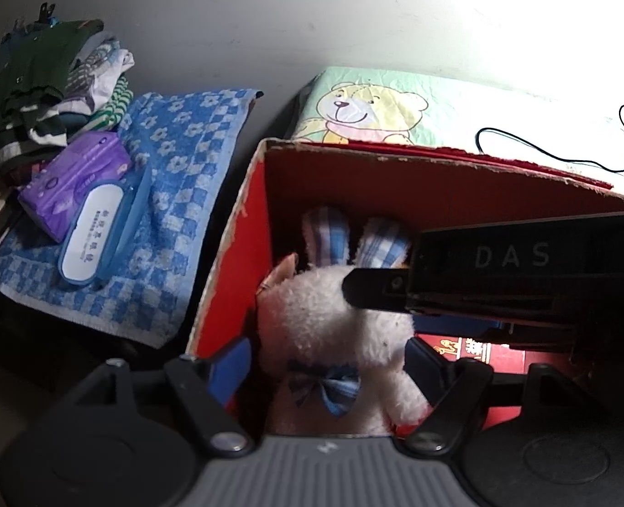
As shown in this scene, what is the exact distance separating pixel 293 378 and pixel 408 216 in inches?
4.87

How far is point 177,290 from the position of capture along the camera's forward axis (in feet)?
0.988

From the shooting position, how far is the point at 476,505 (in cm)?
3.8

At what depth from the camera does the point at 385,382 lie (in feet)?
0.480

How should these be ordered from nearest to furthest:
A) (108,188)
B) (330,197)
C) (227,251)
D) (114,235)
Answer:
(227,251)
(330,197)
(114,235)
(108,188)

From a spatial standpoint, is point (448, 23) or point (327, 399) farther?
point (448, 23)

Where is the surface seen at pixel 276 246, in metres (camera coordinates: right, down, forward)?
(-0.024, -0.005, 0.229)

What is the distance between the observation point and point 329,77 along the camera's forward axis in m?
0.482

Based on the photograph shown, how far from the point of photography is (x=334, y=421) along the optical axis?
14.6cm

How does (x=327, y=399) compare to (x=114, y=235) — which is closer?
(x=327, y=399)

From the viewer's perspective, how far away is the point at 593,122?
1.375 feet

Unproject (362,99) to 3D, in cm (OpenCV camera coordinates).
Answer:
(6.9, -21.6, 43.8)

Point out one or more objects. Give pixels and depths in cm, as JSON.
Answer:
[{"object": "red cardboard box", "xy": [228, 276], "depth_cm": 15.1}, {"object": "blue checked towel", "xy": [183, 185], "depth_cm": 37.5}, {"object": "white plush bunny", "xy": [333, 317], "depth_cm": 14.8}]

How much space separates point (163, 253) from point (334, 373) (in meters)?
0.240

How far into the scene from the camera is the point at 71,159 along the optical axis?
0.343 m

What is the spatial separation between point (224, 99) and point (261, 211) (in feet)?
1.224

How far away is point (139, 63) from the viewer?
541 mm

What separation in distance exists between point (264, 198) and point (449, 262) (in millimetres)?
137
